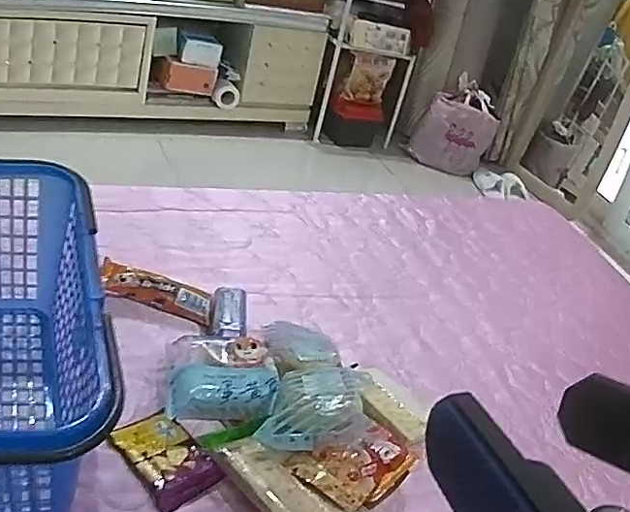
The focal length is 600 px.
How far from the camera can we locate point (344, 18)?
165.2 centimetres

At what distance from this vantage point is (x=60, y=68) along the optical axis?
57.63 inches

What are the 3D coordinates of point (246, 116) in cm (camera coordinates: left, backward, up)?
(19.6, -174.0, 41.2)

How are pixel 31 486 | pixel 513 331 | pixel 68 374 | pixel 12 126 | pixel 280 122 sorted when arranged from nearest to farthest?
pixel 31 486, pixel 68 374, pixel 513 331, pixel 12 126, pixel 280 122

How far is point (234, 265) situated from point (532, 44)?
5.502ft

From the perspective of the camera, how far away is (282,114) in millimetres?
1793

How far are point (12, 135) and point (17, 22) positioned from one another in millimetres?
318

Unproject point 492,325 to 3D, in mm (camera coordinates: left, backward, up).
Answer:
(-168, -543, -65)

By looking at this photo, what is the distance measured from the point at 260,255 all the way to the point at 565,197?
5.469 feet

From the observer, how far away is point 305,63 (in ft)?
5.66

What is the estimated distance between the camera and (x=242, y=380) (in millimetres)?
384

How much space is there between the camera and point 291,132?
185.0 cm

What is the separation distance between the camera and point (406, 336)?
49.7 centimetres

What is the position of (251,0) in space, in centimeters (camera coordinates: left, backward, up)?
(15.9, -160.8, 73.0)

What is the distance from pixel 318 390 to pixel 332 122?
1525 millimetres

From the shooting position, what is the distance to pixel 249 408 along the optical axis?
0.38m

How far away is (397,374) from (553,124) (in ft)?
6.23

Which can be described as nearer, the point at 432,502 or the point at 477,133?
the point at 432,502

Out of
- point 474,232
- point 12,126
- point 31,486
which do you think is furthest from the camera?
point 12,126

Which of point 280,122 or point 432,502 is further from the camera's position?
point 280,122

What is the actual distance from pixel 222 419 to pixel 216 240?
0.20 m

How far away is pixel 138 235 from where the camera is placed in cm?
51.6

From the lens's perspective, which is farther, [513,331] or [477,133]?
[477,133]
